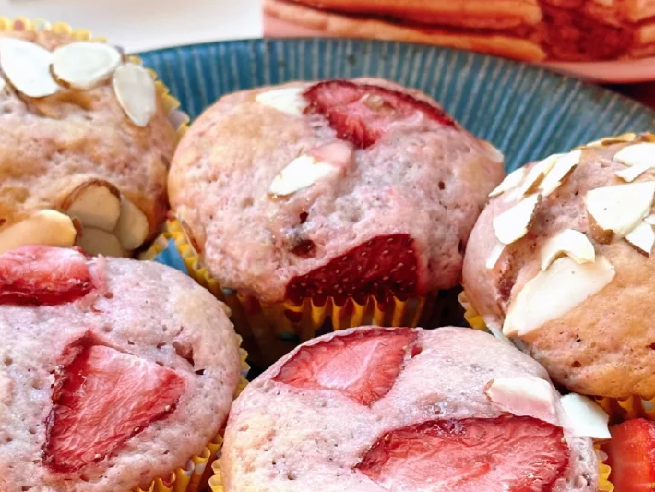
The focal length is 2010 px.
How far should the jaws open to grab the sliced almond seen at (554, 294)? Approx. 0.4 inches.
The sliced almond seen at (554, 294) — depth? Approx. 15.1 inches.
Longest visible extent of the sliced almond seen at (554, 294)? Approx. 0.9 inches.
